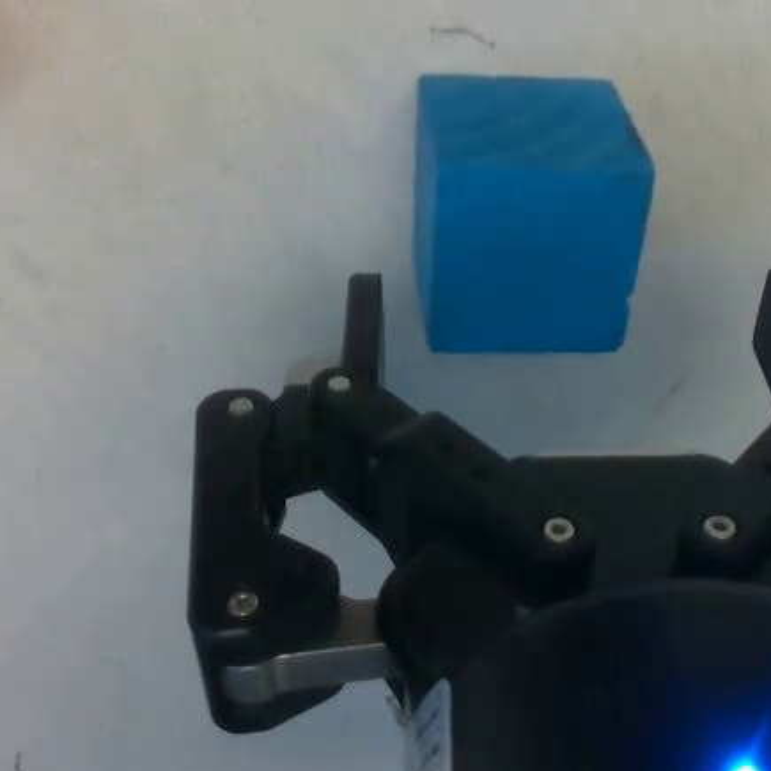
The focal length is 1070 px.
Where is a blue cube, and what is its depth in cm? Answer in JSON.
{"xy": [536, 172], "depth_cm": 23.1}
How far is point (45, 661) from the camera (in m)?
0.40
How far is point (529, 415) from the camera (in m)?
0.34
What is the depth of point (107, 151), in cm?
27.3
